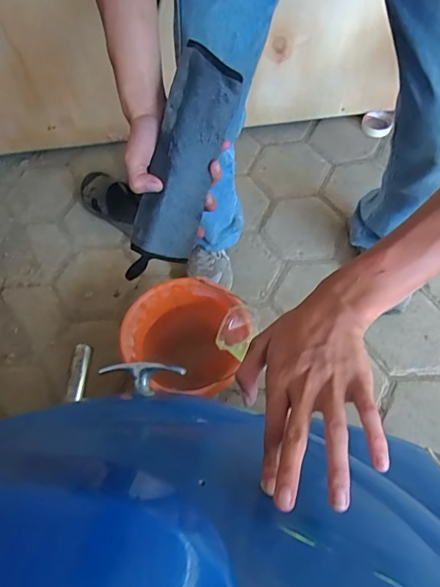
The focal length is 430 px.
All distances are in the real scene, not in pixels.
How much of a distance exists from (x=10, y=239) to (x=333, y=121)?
953 millimetres

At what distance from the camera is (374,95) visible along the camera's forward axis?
1.16 m

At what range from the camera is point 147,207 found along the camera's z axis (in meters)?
0.47

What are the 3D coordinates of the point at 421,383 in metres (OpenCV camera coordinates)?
(0.421, 0.187, 0.904)

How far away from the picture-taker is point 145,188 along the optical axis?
465 millimetres

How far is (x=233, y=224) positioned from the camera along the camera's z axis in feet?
3.28

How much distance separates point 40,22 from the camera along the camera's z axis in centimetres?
87.8

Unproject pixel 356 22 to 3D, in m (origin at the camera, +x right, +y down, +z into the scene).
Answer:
(0.313, -0.621, 0.993)

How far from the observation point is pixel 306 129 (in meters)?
1.25

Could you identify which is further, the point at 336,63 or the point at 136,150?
the point at 336,63

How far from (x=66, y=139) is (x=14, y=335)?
0.58m

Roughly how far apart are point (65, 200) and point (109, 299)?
34.8 centimetres

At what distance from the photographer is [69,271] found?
1.09m

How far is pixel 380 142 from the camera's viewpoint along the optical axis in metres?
1.20

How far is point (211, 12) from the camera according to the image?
0.53 m

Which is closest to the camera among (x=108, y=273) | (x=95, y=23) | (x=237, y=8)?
(x=237, y=8)

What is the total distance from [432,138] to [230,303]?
0.44 m

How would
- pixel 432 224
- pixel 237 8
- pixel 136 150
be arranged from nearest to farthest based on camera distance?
pixel 432 224 → pixel 136 150 → pixel 237 8

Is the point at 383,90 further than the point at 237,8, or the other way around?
the point at 383,90

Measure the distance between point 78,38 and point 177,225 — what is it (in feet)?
2.19

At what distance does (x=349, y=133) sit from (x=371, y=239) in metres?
0.45

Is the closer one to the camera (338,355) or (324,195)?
(338,355)

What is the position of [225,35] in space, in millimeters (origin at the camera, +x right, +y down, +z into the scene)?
(7, -322, 540)
